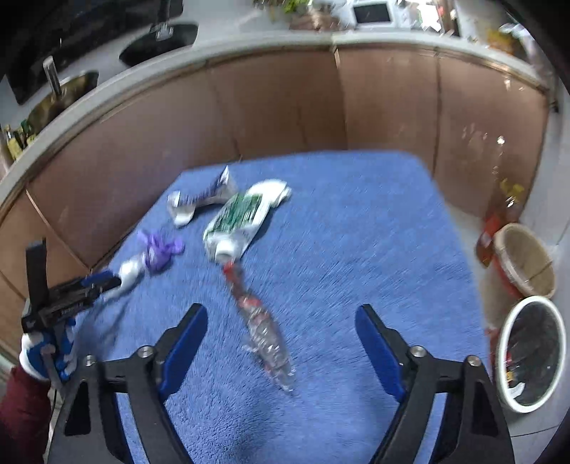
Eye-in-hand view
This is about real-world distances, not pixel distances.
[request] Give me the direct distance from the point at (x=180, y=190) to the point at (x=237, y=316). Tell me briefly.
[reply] 0.375m or so.
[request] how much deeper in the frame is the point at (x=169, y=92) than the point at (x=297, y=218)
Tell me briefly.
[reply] 0.110m farther.
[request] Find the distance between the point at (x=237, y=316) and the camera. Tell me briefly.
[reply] 0.214m.
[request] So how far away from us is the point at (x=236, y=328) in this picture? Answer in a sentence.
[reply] I'd estimate 0.204m.
